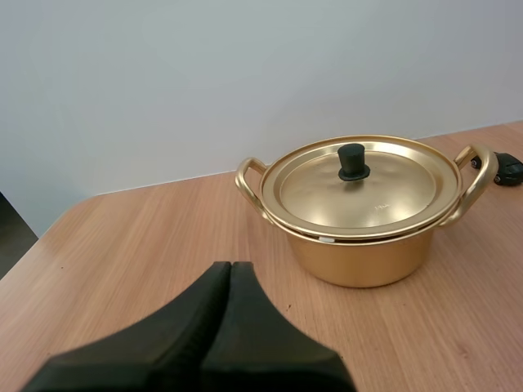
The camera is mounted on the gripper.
the small black knob width, estimated	2.1 centimeters.
lens-to-pot distance	23.1 centimeters.
length estimate for the small black knob	3.2 centimeters.
front-most of the small black knob, the table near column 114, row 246	The small black knob.
